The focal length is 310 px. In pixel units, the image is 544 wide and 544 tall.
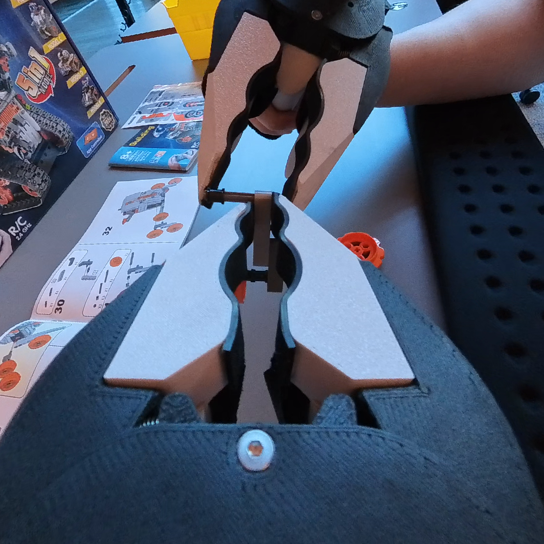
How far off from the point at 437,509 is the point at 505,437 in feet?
0.070

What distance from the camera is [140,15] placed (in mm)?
3490

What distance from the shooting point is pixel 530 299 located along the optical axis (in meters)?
0.194

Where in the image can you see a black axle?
[231, 196]

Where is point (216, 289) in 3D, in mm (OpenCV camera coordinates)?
(-16, 4, 87)

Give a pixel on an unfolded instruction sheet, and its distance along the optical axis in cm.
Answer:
(117, 262), 29.5 cm

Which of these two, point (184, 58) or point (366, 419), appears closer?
point (366, 419)

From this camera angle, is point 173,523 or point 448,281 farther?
point 448,281

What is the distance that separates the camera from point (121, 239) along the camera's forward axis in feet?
1.033

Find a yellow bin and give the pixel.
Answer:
[202, 6]

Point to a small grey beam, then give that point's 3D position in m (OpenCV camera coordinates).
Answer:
[263, 233], at (-0.004, -0.019, 0.140)

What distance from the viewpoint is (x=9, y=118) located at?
1.008 ft

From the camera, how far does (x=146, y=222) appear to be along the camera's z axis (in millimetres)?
323

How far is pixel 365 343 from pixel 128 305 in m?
0.059

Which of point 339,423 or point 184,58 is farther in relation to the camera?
point 184,58

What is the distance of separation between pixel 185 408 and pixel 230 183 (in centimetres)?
30.1

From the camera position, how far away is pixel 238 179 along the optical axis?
33.6cm

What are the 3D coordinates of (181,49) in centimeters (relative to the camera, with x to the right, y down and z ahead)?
(-19.2, -47.2, 59.8)

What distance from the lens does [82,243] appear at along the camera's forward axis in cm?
32.3

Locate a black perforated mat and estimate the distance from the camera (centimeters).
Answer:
[531,262], 20.5 centimeters

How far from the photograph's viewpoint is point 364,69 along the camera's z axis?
15.5 cm

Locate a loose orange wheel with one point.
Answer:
(362,248)

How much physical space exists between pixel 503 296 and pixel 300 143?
0.155 metres
